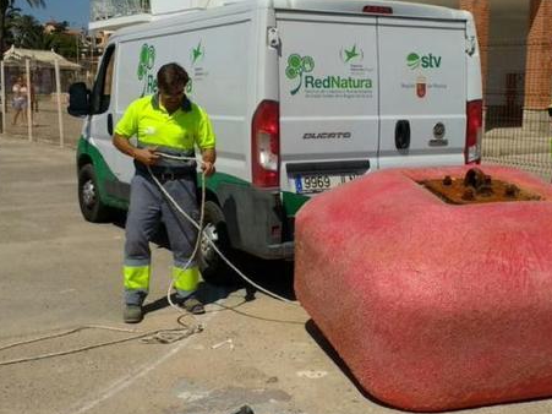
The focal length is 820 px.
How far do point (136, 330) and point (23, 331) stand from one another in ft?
2.44

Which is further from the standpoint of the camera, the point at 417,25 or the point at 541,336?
the point at 417,25

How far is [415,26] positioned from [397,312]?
322 cm

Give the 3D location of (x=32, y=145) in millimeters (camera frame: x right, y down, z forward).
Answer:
(-6249, -1599, 21839)

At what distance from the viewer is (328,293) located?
455 cm

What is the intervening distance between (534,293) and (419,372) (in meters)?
0.68

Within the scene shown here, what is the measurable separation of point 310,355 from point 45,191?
333 inches

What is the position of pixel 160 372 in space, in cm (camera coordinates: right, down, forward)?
(-65, 95, 480)

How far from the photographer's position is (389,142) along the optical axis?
6363 mm

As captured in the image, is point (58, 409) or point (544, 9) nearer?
point (58, 409)

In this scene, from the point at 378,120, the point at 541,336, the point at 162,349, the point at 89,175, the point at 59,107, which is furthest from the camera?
the point at 59,107

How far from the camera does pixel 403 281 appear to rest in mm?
3888

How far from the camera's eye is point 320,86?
6010mm

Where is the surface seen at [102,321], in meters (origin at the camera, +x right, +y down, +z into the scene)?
(-1.21, 0.80, 5.88)

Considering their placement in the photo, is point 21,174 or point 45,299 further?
point 21,174

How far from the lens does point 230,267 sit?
6.71 m

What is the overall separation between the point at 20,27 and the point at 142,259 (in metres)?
79.3

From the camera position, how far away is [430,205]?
4.26 meters

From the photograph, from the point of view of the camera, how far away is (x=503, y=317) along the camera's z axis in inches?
153

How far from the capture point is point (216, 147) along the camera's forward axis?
6.37 meters

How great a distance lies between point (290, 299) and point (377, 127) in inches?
58.5

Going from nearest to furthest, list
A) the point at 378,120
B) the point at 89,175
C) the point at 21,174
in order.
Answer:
the point at 378,120, the point at 89,175, the point at 21,174

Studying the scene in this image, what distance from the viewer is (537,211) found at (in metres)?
4.22
